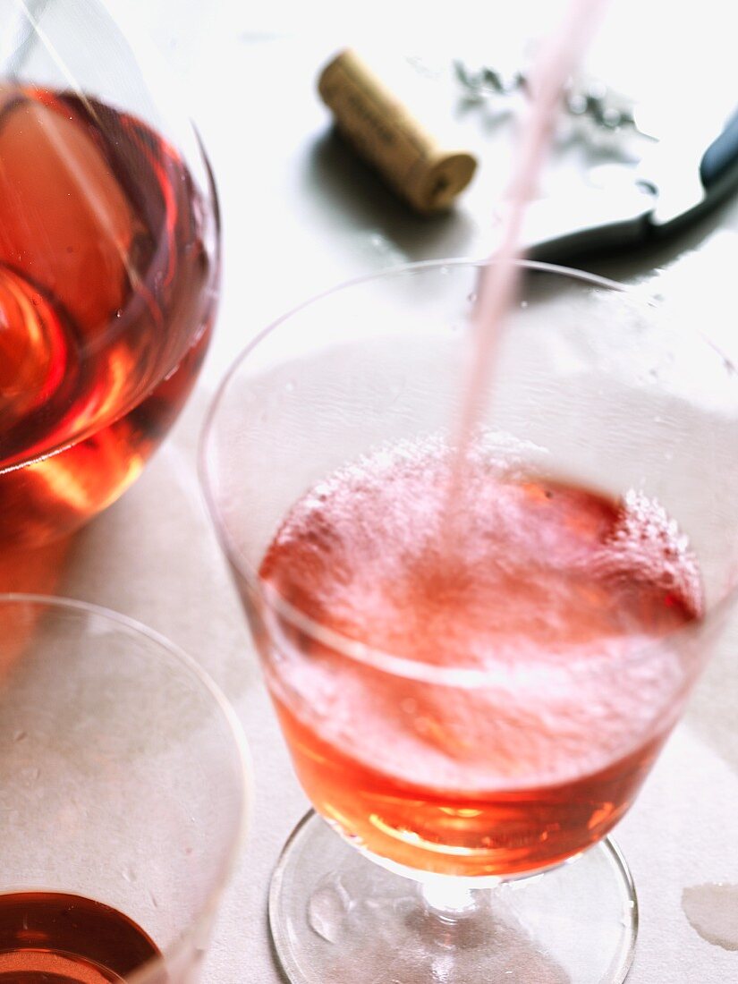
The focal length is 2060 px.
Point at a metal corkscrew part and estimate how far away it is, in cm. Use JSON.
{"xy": [576, 97], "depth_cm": 50.0}
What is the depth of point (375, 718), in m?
0.322
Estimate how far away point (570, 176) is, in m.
0.482
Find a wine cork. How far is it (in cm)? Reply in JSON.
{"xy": [393, 137], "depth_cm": 46.8}
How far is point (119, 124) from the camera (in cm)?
38.8
